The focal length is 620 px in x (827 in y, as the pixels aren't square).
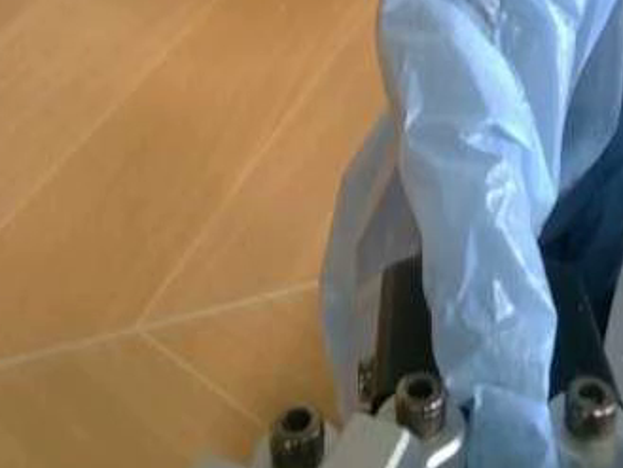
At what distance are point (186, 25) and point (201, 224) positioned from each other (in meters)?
0.202

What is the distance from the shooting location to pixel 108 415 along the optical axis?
48.2 centimetres

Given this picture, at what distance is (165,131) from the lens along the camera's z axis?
610 mm

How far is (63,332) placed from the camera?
514mm

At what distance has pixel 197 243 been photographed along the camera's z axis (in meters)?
0.551

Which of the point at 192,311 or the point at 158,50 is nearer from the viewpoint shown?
the point at 192,311

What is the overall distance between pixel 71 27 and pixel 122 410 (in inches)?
13.21

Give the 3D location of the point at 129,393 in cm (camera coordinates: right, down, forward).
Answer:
(-13.3, 9.0, 48.9)

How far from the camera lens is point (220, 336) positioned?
0.510 metres

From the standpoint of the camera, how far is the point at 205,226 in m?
0.560

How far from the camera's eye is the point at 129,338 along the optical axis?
1.673 feet

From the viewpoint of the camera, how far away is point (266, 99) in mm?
631

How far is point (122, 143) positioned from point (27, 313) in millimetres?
144

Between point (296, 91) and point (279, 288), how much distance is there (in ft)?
0.590

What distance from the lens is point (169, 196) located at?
575 millimetres

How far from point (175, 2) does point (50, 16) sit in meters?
0.122

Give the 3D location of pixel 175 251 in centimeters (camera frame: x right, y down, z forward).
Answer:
(-11.2, 1.1, 54.7)

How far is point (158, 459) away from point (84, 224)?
0.179 metres

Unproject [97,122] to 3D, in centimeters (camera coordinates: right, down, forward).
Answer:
(-19.5, -7.9, 61.6)
